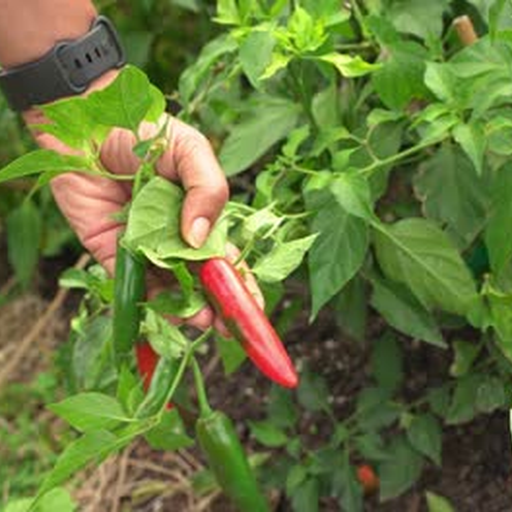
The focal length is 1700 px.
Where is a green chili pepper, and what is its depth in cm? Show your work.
Position in the image: (127, 301)
Opposite edges: (119, 363), (128, 251)
Size in the image = √((128 - 119)² + (363 - 251)²) = 112 px
Physical size ≈ 5.9 cm
Depth = focal length × physical size / size in the image = 1700 × 5.9 / 112 = 89.6 cm
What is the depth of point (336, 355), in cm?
127.0
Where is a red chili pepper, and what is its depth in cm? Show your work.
Position in the image: (247, 320)
Opposite edges: (208, 260), (291, 386)
Size in the image = √((291 - 208)² + (386 - 260)²) = 151 px
Physical size ≈ 7.6 cm
Depth = focal length × physical size / size in the image = 1700 × 7.6 / 151 = 85.6 cm
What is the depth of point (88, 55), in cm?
103.0
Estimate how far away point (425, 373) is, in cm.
120.9
